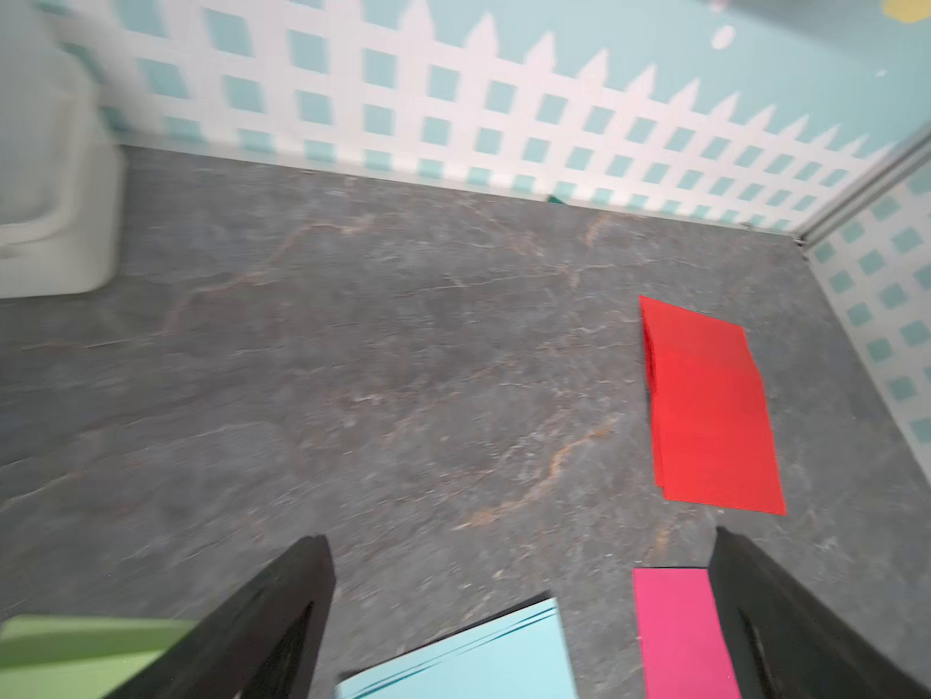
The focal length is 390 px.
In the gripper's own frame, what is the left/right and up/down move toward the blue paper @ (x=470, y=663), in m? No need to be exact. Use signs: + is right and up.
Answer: [-0.03, -0.21]
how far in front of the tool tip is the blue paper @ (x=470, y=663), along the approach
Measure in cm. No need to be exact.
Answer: 8
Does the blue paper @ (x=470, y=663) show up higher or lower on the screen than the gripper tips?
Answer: lower
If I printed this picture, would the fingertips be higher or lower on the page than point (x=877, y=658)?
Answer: higher
